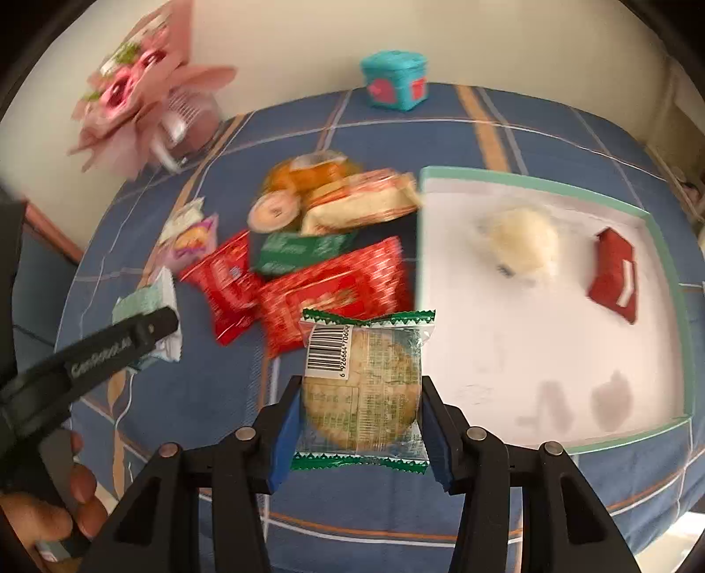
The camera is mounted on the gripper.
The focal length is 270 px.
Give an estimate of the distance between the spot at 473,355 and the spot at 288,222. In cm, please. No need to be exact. Approximately 18 cm.
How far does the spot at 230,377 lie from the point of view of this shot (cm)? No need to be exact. Approximately 20 cm.
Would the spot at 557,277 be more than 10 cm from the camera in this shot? Yes.
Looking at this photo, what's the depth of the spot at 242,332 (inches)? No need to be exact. Approximately 8 in.
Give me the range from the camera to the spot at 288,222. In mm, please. Approximately 211 mm.
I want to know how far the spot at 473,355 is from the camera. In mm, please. Approximately 175 mm.
